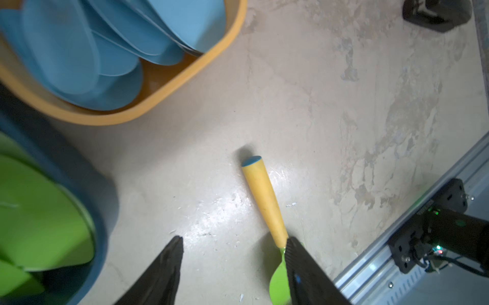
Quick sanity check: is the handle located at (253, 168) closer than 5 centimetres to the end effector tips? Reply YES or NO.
NO
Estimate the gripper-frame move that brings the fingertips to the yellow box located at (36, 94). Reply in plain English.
Relative to the gripper's fingertips, the yellow box is positioned 10.9 centimetres to the left, 7.1 centimetres up and 3.3 centimetres forward.
